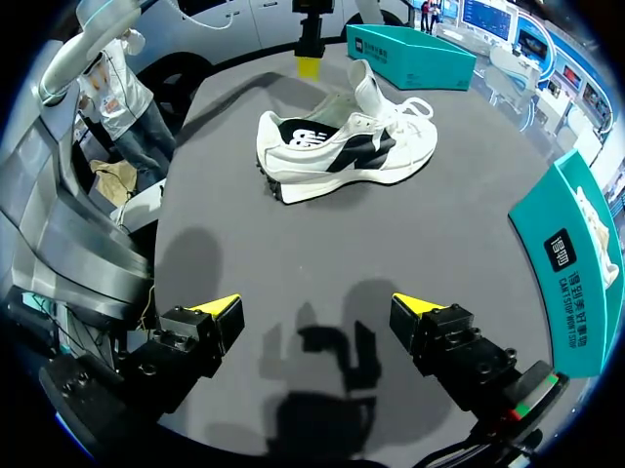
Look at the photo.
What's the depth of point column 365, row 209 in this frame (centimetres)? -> About 28.1 cm.
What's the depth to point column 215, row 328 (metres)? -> About 0.073 m.
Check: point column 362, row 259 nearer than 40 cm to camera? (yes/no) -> Yes.
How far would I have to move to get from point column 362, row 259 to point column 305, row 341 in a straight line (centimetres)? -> About 12.1 cm.
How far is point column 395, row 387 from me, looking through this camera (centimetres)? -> About 16.9 cm.
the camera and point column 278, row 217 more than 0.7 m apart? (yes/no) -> No.
